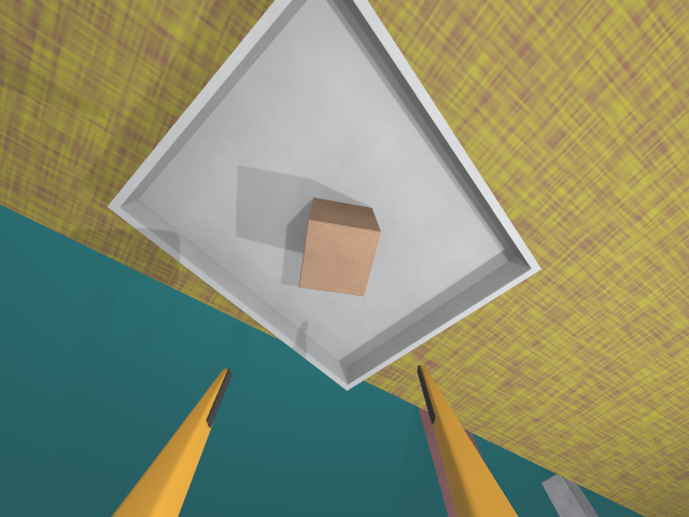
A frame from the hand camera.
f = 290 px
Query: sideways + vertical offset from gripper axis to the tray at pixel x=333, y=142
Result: right by 0.0 cm / up by 7.5 cm
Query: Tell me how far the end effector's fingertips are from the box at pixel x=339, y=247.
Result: 11.5 cm
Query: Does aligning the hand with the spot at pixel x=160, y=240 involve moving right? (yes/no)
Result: no
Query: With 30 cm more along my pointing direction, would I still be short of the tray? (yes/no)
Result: no
